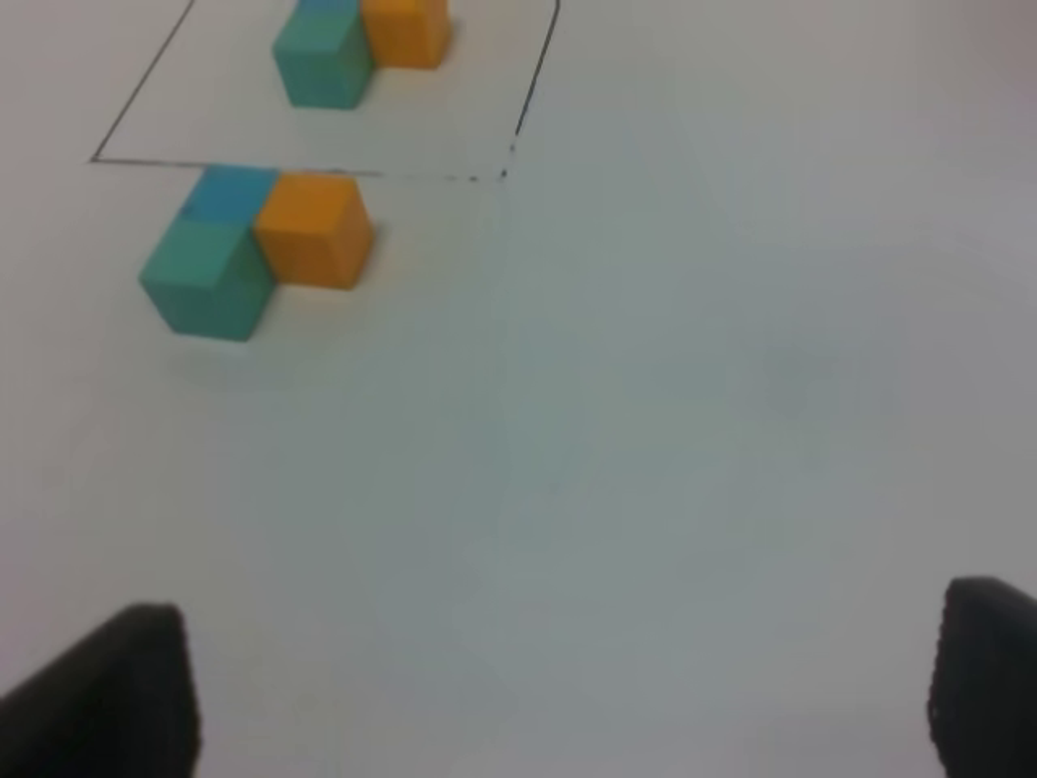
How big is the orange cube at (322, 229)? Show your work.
Real size ≈ 5.8 cm
Edges: (255, 223), (372, 235)
Size in pixels = √((372 − 255)² + (235 − 223)²) = 118 px
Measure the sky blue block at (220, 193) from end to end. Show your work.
Real size ≈ 3.8 cm
Edges: (191, 191), (266, 197)
Size in pixels = √((266 − 191)² + (197 − 191)²) = 75 px
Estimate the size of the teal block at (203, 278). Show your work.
Real size ≈ 6.0 cm
Edges: (141, 272), (274, 285)
Size in pixels = √((274 − 141)² + (285 − 272)²) = 134 px
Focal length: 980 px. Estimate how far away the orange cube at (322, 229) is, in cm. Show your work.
Depth = focal length × real size / size in pixels = 980 × 5.8 / 118 = 48.2 cm
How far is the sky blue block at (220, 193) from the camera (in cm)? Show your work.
Depth = focal length × real size / size in pixels = 980 × 3.8 / 75 = 49.7 cm
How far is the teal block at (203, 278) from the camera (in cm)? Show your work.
Depth = focal length × real size / size in pixels = 980 × 6.0 / 134 = 43.9 cm
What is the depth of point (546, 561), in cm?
38.4
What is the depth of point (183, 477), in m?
0.422
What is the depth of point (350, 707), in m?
0.355
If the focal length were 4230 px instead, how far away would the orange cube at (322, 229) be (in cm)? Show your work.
Depth = focal length × real size / size in pixels = 4230 × 5.8 / 118 = 207.9 cm
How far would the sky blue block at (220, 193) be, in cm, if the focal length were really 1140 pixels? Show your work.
Depth = focal length × real size / size in pixels = 1140 × 3.8 / 75 = 57.8 cm
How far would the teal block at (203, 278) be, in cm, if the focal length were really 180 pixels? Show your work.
Depth = focal length × real size / size in pixels = 180 × 6.0 / 134 = 8.1 cm
